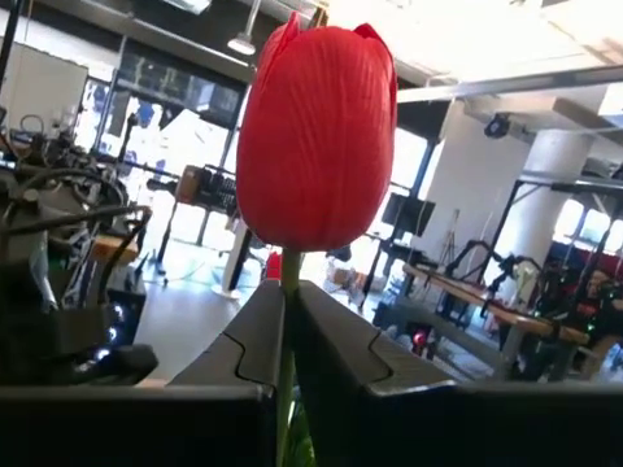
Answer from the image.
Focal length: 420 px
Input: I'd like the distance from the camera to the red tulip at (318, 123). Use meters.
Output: 0.090
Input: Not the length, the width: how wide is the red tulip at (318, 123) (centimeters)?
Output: 3.4
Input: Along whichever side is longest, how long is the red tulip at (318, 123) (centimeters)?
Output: 4.9
